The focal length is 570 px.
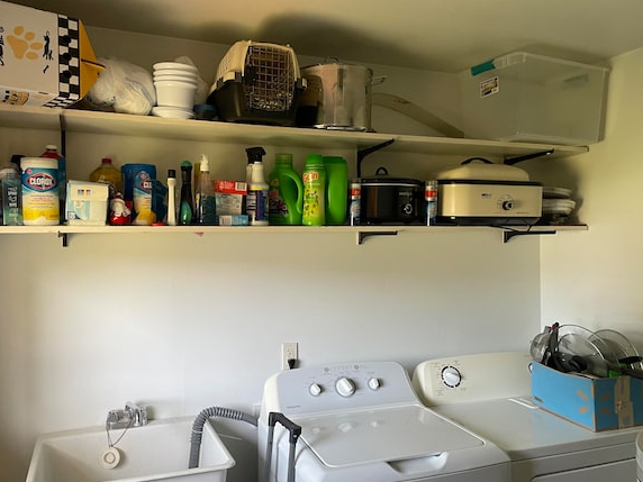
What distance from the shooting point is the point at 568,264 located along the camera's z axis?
2472 mm

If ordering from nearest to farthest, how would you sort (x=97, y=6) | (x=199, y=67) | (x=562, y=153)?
(x=97, y=6)
(x=199, y=67)
(x=562, y=153)

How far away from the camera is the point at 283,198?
193 centimetres

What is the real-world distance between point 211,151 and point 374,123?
2.20 ft

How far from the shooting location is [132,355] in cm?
193

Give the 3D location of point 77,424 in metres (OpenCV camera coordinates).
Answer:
(-0.81, 0.61, 1.87)

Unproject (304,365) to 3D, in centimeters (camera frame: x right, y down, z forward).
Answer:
(-7, 48, 217)

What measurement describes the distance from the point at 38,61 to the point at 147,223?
20.6 inches

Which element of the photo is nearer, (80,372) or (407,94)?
(80,372)

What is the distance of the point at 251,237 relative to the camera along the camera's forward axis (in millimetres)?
2090

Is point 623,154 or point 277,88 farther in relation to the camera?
point 623,154

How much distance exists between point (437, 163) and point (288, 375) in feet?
3.58

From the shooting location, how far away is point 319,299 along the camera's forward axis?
2196mm

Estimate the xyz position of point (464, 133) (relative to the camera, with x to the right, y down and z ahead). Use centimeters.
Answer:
(60, -45, 237)

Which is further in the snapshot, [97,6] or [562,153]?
[562,153]

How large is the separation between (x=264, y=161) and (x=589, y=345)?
4.42 ft

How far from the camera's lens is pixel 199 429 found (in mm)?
1890

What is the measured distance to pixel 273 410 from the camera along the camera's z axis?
6.35 feet

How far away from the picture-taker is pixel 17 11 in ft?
4.59

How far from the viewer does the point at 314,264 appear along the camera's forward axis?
219 centimetres

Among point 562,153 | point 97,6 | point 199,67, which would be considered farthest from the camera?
point 562,153

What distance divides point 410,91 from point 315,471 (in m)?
1.53

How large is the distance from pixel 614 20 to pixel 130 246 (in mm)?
1754
